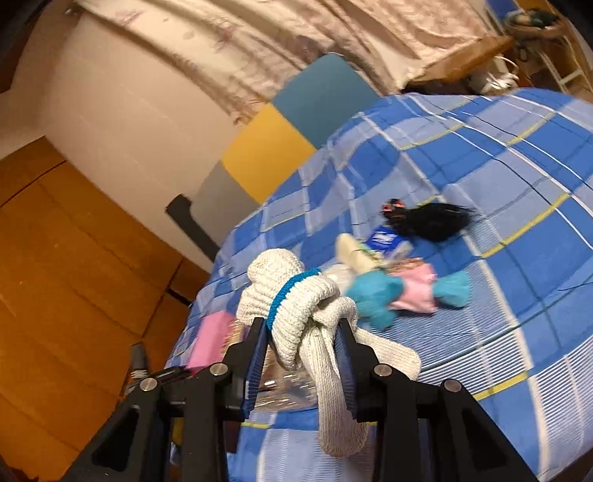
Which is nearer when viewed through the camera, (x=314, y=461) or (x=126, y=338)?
(x=314, y=461)

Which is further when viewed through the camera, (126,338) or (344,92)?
(126,338)

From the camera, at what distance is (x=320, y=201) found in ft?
2.451

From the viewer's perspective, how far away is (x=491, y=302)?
18.1 cm

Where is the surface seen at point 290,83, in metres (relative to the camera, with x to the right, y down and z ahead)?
(-0.030, -0.724, 0.917)

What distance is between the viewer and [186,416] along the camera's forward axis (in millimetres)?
49

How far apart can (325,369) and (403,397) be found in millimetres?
46

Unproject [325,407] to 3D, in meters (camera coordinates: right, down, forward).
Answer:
(0.013, 0.074, 0.088)

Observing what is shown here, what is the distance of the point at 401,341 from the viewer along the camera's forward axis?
0.791 feet

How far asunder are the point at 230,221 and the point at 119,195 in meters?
1.045

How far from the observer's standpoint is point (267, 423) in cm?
28.3

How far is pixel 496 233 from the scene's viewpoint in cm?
22.0

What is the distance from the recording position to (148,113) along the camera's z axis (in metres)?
1.114

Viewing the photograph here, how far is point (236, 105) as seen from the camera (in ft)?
3.582

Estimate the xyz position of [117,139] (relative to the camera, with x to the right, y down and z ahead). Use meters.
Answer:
(-1.225, -0.731, 1.184)

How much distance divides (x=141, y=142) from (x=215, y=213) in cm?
76.4

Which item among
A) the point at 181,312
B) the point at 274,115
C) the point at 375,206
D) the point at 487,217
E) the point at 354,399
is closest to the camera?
the point at 354,399

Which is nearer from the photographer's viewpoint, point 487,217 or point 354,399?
point 354,399

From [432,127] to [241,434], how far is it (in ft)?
2.395

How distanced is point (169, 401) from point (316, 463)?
0.251m

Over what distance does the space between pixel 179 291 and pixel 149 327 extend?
0.368 m

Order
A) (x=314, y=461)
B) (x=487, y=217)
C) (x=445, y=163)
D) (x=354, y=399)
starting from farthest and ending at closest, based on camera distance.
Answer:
(x=445, y=163) > (x=487, y=217) > (x=314, y=461) > (x=354, y=399)

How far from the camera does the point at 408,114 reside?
1.855 ft
